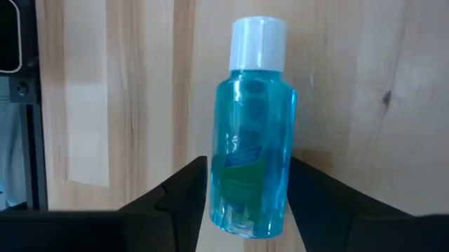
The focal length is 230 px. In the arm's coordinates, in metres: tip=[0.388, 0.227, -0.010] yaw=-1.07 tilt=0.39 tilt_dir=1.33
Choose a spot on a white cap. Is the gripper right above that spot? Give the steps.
White cap: pixel (258, 45)
Where the gripper would land: (246, 165)
Offset right in the image ≈ 0.009 m
Offset up in the image ≈ 0.050 m
Image right, in the arm's axes = (cos(yaw), sin(yaw)) = (cos(-1.07), sin(-1.07)) = (0.480, -0.877)
Image up, in the arm's axes = (-sin(yaw), cos(yaw)) = (0.877, 0.480)
Move = offset right · image right + offset up · image up = 0.009 · (0.480, -0.877) + 0.050 · (0.877, 0.480) = (0.048, 0.016) m
New position = tip + move = (0.388, 0.227) + (0.048, 0.016) = (0.436, 0.243) m
Length of the move = √(0.048² + 0.016²) = 0.051 m
Lined up (within 0.02 m)? 0.051 ≥ 0.02, so no
